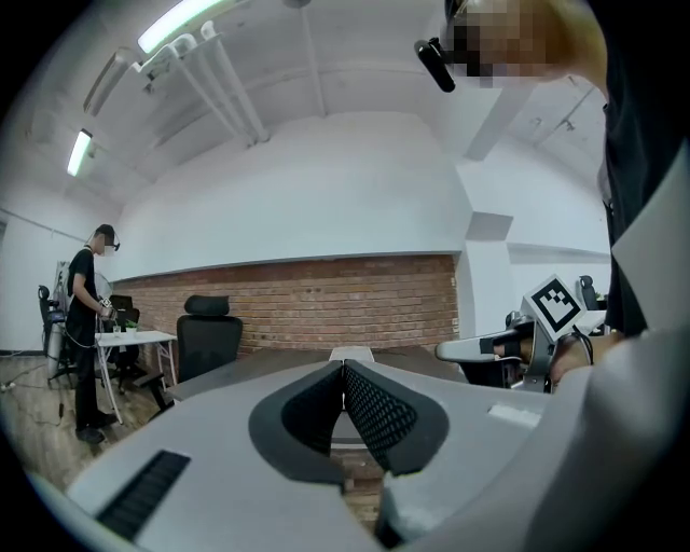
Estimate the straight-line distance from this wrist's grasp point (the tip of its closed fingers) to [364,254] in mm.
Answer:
1063

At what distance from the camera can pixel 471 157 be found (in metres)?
0.944

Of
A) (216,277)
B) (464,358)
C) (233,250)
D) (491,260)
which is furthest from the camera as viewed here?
(216,277)

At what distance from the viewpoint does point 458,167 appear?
0.934m

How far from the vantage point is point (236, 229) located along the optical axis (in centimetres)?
124.5

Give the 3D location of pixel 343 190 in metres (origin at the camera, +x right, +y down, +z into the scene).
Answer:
(-0.001, -0.694, 1.201)

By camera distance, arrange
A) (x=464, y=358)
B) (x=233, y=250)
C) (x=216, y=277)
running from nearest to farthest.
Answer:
(x=464, y=358) < (x=233, y=250) < (x=216, y=277)

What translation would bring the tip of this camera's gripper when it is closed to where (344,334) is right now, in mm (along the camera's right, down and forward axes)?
(-1, 374, 1060)

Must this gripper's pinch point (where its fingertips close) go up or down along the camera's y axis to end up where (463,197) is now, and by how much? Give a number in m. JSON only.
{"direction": "up", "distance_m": 0.621}

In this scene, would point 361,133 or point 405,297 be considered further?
point 361,133

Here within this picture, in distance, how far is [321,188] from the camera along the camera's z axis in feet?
4.011

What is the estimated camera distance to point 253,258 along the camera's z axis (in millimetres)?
1186

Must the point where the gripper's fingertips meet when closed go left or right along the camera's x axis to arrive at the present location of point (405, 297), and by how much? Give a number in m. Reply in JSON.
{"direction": "right", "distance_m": 0.463}

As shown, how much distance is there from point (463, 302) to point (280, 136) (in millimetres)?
2396

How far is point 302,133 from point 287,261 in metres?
1.433

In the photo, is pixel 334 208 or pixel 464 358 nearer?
pixel 464 358

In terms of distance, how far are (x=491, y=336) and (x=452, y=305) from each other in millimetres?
1211

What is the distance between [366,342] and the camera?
1.147 metres

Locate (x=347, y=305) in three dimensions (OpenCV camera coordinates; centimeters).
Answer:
(3.2, 21.2, 120.3)

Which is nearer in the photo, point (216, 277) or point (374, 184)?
point (374, 184)

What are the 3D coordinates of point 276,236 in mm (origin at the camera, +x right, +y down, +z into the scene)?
(-520, -318, 1193)

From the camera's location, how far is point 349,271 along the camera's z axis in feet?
4.079

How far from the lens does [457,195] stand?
3.260ft

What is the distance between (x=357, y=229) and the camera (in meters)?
1.141

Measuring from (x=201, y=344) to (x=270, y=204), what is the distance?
1226 mm

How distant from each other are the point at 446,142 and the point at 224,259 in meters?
2.275

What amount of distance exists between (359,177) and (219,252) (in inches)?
53.94
